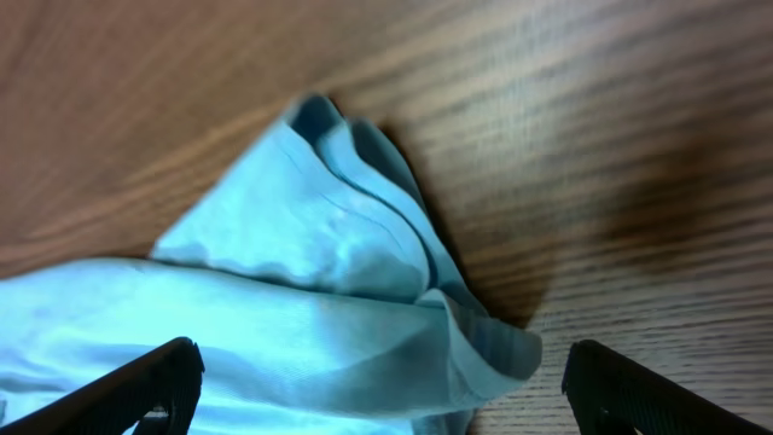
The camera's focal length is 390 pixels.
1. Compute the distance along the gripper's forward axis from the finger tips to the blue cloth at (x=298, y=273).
0.065 m
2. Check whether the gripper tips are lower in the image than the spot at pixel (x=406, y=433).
No
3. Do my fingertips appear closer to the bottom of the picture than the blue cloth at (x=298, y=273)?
Yes
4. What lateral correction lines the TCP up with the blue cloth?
Left by 0.035 m
